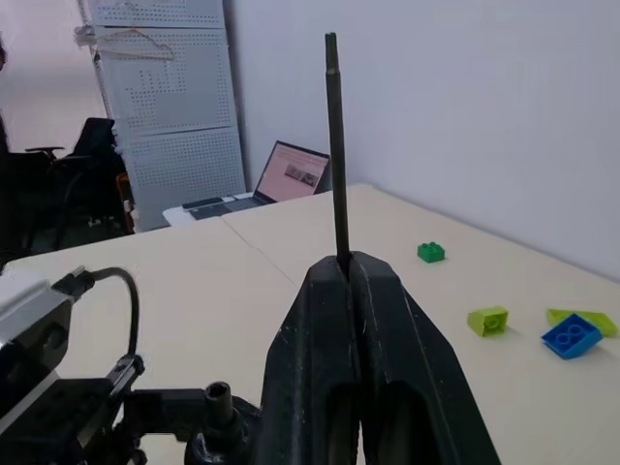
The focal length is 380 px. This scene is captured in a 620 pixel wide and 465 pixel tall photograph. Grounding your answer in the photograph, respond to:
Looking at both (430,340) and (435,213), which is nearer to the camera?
(430,340)

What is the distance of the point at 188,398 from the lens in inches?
7.16

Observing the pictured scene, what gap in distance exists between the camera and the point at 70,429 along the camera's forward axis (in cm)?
14.2

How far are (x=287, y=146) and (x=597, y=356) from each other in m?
1.149

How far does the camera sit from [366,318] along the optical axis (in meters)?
0.070

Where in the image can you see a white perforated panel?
(166, 87)

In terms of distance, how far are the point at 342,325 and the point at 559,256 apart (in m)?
0.683

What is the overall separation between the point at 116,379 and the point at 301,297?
14.8 cm

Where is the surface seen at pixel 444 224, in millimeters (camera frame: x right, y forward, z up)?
(270, 754, 19)

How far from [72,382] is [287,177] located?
1.207 meters

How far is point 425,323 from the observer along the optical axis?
0.231 feet

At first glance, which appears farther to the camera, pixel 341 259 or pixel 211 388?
pixel 211 388

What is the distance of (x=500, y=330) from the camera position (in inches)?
17.61

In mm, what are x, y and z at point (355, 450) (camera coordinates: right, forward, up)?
(7, 61, -35)

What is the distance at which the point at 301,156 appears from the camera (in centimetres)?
129.3

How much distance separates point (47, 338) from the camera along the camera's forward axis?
0.507 feet

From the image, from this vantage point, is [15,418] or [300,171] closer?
[15,418]

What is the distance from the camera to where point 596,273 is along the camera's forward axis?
56.9 centimetres
